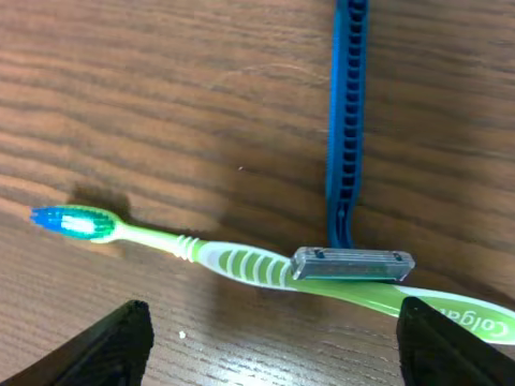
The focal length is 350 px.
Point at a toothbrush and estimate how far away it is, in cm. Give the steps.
Pixel: (249, 264)
Edge pixels: (282, 290), (289, 260)
Apparent size = sqrt((289 - 282)^2 + (290 - 260)^2) = 31 px
Real size ≈ 1.1 cm
Depth = focal length * real size / apparent size = 350 * 1.1 / 31 = 12.4 cm
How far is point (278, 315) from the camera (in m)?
0.133
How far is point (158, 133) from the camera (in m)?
0.150
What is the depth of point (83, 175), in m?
0.154
